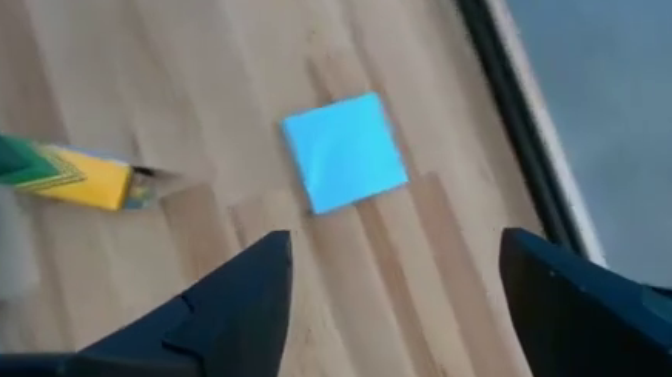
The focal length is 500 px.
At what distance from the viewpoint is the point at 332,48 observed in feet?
1.31

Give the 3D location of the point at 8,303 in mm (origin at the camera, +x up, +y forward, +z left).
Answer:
(-77, 344, 219)

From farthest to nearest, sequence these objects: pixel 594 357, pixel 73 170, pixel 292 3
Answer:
pixel 292 3, pixel 73 170, pixel 594 357

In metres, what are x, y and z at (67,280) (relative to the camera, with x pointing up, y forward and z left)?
(-0.063, 0.352, 0.184)

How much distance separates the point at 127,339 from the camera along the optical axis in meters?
0.06

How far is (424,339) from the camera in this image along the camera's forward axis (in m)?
0.39

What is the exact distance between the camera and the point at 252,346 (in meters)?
0.08

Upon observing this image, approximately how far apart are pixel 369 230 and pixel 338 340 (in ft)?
0.28

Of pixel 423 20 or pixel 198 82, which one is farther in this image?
pixel 423 20

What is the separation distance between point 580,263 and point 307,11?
14.02 inches

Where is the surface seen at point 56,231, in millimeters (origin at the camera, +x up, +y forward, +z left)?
(-29, 353, 193)

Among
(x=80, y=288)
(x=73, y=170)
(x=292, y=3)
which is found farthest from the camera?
(x=292, y=3)

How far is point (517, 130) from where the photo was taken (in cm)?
40.7

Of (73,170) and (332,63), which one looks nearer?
(73,170)

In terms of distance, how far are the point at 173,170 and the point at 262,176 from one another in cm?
6.5

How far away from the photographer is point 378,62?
1.323 ft

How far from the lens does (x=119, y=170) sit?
0.29 metres

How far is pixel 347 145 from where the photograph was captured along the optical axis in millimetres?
388

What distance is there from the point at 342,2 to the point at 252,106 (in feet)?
0.38

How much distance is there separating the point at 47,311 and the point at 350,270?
21.1cm

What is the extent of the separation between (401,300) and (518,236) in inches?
11.80

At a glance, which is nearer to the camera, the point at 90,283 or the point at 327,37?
the point at 90,283

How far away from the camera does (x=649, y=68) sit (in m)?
1.54
